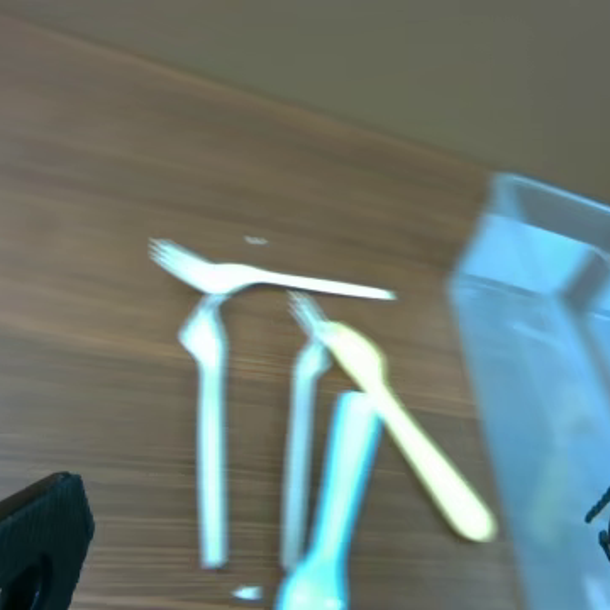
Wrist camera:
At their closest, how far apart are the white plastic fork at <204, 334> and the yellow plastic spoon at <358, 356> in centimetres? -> Approximately 5cm.
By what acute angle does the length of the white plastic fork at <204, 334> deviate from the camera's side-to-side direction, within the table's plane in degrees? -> Approximately 79°.
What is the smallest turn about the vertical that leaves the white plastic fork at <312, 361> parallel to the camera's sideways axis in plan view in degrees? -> Approximately 82°.
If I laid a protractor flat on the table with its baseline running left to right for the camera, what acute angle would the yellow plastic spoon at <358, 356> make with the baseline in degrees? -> Approximately 58°.
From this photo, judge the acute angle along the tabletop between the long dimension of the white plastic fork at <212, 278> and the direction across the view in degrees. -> Approximately 2°.
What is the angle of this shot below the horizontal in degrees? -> Approximately 41°.
